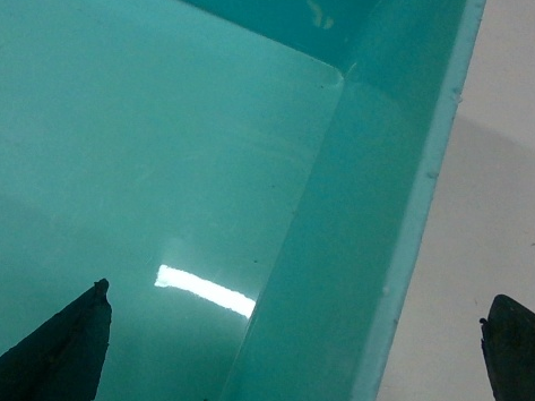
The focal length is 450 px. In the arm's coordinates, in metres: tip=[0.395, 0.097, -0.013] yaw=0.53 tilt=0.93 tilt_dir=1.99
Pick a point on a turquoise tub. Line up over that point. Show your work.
Turquoise tub: at (197, 114)
Going straight down, the gripper lands at: (257, 334)
Offset right in the image: about -0.027 m
Offset up in the image: about 0.089 m
Image right, in the arm's axes = (cos(yaw), sin(yaw)) = (cos(0.53), sin(0.53)) = (0.863, 0.506)
Image up, in the arm's axes = (-sin(yaw), cos(yaw)) = (-0.506, 0.863)
Move = offset right * image right + offset up * image up = -0.027 * (0.863, 0.506) + 0.089 * (-0.506, 0.863) = (-0.068, 0.063) m
Target = tip + move = (0.395, 0.097) + (-0.068, 0.063) = (0.327, 0.160) m
Length of the move = sqrt((-0.068)^2 + 0.063^2) = 0.093 m
Lined up already (within 0.02 m)? 0.093 >= 0.02, so no
